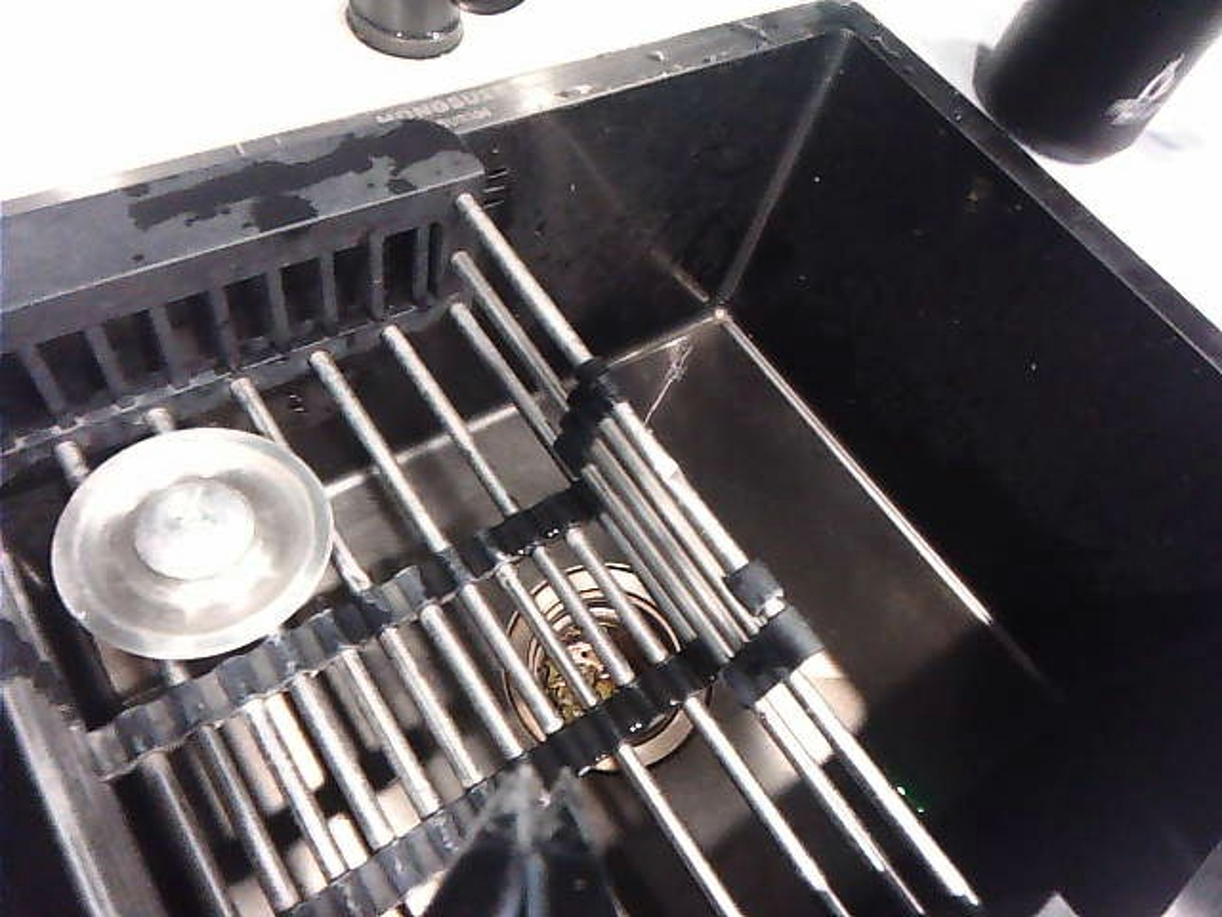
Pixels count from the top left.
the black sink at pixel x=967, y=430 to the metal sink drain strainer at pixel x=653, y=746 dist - 24.4 cm
